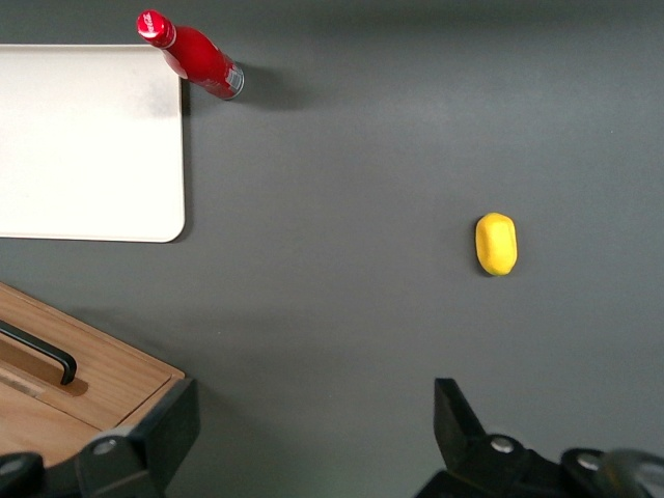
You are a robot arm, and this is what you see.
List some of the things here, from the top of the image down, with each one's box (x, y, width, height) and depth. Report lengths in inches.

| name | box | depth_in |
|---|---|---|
| red bottle | [137, 10, 107, 90] | 16.1 |
| white tray | [0, 46, 185, 196] | 21.9 |
| yellow object | [475, 213, 43, 63] | 19.7 |
| wooden drawer box | [0, 283, 185, 183] | 19.9 |

